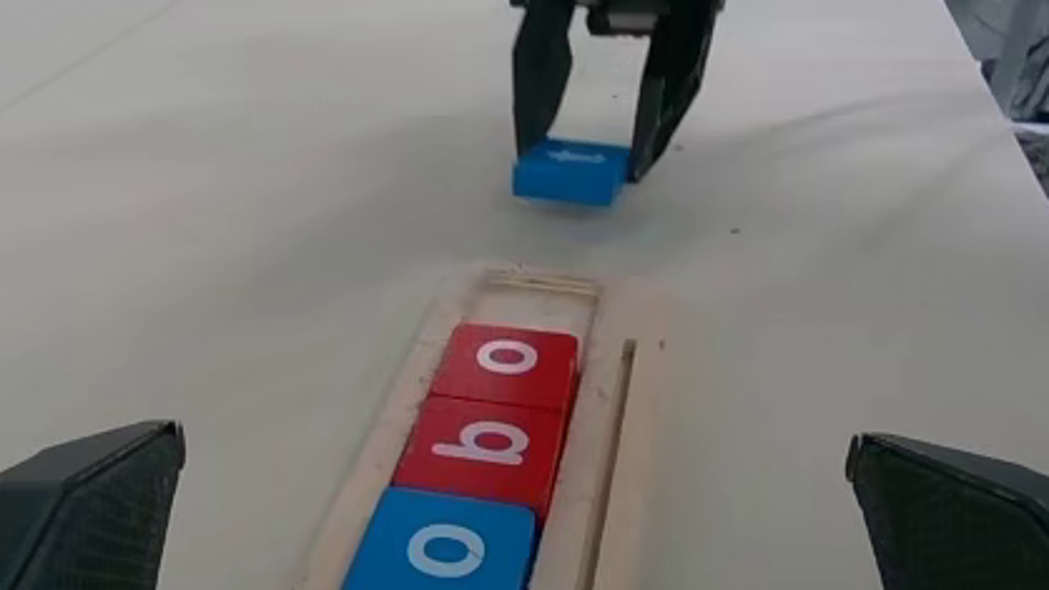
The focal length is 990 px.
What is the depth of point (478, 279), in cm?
26.5
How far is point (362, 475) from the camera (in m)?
0.20
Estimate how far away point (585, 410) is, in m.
0.21
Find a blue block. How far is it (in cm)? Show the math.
Pixel: (445, 558)
Edges: (362, 538), (524, 572)
Size in the image = sqrt((524 - 362)**2 + (572 - 538)**2) = 166 px
Physical size ~ 2.9 cm
Depth = focal length * physical size / size in the image = 990 * 2.9 / 166 = 17.3 cm
